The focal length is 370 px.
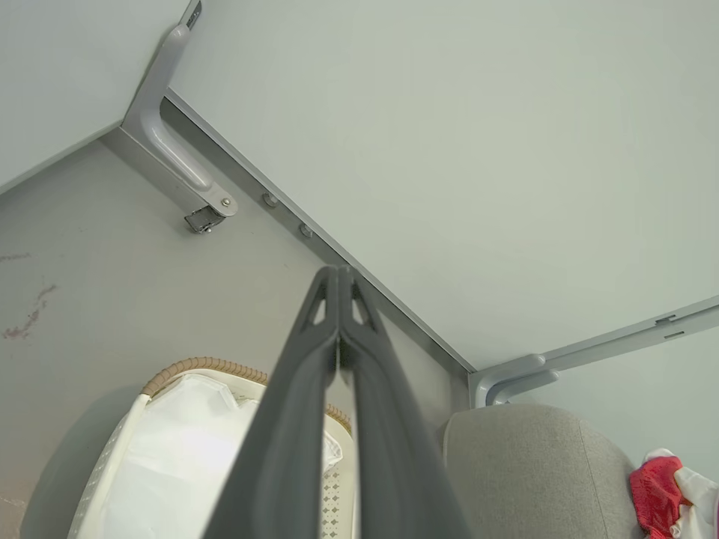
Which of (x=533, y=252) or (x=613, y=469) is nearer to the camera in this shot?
(x=613, y=469)

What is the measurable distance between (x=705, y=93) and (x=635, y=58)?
0.11 m

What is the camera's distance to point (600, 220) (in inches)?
24.85

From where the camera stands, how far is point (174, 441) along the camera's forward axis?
0.39 m

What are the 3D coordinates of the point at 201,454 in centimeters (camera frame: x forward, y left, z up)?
(41.5, 18.3, -21.5)

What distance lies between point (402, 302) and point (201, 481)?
54.6 centimetres

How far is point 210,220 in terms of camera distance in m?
0.58

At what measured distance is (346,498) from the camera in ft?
1.50

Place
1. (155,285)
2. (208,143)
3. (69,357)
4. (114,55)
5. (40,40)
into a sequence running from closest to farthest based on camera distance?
1. (40,40)
2. (114,55)
3. (69,357)
4. (155,285)
5. (208,143)

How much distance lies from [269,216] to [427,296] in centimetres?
38.3

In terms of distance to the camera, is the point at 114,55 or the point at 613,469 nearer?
the point at 114,55

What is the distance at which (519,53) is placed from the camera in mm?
484

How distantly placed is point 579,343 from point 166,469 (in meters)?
0.83

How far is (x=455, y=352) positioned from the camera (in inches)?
36.70

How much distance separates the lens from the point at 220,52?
21.21 inches

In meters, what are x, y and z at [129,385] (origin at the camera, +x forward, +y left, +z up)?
(0.438, 0.287, -0.147)

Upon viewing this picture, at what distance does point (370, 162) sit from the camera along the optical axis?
625mm

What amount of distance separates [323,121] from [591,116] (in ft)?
1.28

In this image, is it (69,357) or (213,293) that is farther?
(213,293)

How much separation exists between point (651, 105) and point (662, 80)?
0.109ft

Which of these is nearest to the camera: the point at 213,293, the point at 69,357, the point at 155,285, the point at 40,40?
the point at 40,40

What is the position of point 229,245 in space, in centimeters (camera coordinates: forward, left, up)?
(64.8, 23.4, 4.4)

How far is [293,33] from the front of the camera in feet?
1.66
